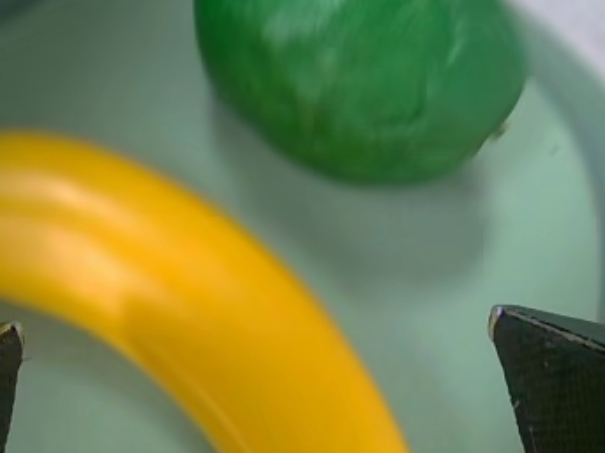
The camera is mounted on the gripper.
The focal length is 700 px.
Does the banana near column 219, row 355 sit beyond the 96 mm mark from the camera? Yes
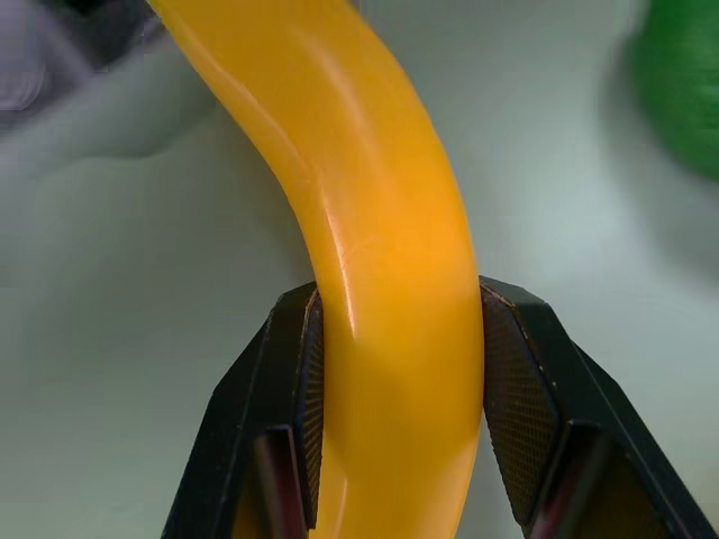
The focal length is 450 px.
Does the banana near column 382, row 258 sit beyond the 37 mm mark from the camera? Yes
